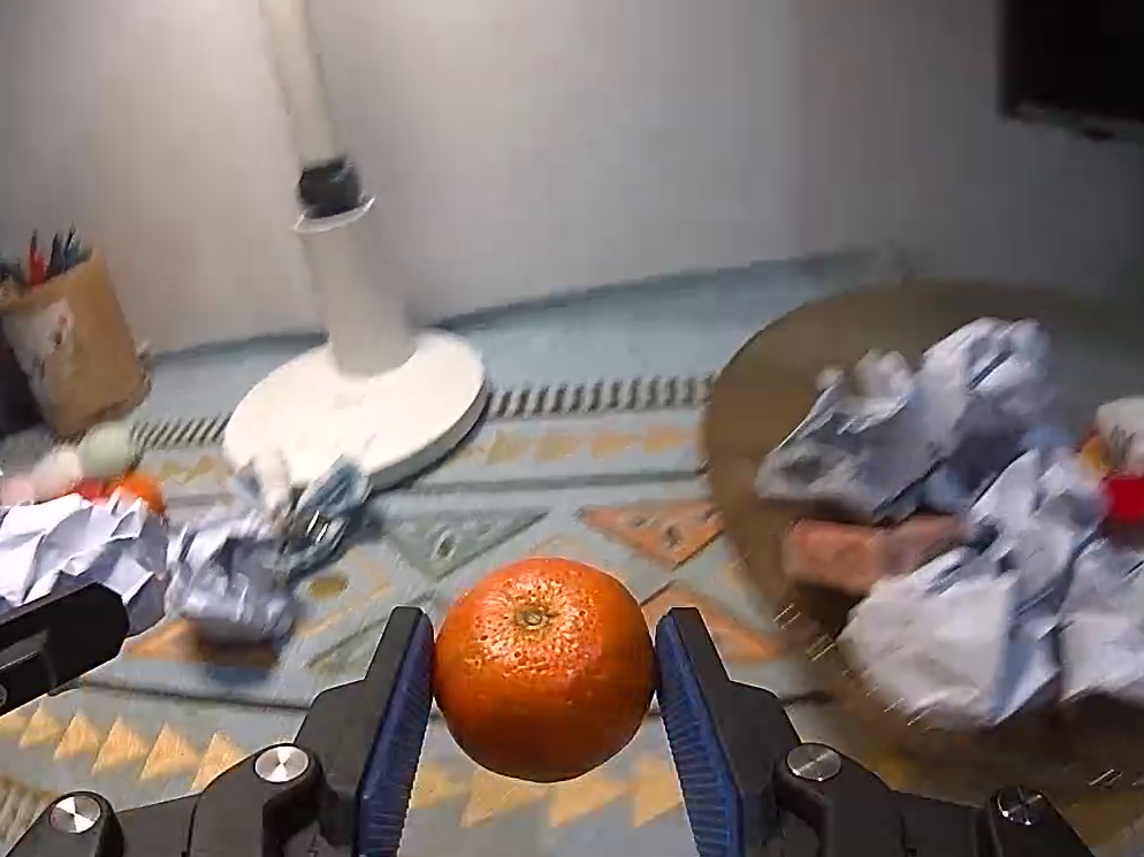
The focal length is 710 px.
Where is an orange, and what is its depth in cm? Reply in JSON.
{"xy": [544, 666], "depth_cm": 10.5}
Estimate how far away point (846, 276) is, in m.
0.425
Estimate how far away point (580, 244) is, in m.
0.446
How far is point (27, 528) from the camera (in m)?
0.142
